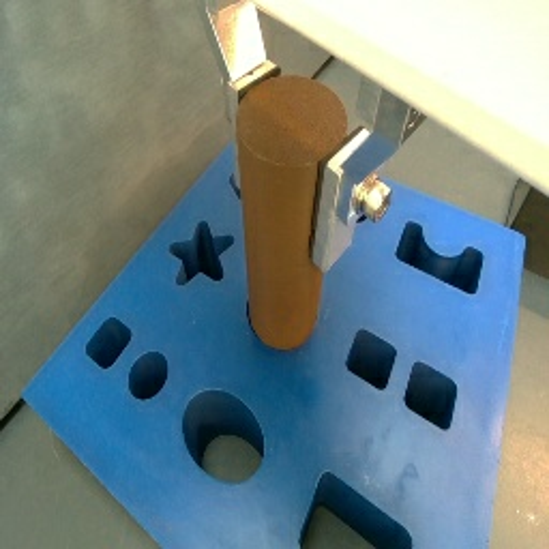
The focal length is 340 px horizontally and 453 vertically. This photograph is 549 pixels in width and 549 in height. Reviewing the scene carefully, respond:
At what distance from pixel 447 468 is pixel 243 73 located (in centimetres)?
16.1

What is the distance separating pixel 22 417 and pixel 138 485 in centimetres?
13.4

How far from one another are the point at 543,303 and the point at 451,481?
17.2 centimetres

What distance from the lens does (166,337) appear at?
0.658 feet

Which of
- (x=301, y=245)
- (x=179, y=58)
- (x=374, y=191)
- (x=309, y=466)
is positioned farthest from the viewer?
(x=179, y=58)

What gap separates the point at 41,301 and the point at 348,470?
23.6 cm

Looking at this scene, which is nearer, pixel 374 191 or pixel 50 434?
pixel 374 191

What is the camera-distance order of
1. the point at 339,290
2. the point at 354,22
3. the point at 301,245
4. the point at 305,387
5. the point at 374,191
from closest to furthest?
the point at 354,22, the point at 374,191, the point at 301,245, the point at 305,387, the point at 339,290

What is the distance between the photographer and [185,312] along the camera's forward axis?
20.9 centimetres

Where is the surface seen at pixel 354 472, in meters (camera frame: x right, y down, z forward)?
(0.041, 0.069, 0.157)

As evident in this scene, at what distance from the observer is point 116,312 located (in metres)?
0.212

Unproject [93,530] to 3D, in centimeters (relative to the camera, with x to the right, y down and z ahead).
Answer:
(-10.3, 11.3, 19.7)

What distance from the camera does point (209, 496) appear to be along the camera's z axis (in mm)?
156

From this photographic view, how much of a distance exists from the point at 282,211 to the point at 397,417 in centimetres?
10.3

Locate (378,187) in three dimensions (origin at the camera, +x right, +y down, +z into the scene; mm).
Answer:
(37, -23, 113)

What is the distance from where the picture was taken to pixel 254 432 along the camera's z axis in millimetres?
188

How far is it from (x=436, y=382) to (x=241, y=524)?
118 millimetres

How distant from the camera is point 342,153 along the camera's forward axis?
11.4 cm

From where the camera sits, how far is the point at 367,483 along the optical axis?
15.5 cm

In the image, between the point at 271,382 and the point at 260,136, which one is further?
the point at 271,382

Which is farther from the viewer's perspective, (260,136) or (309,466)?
(309,466)

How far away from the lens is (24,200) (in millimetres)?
251

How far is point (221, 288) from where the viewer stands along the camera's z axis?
217 mm
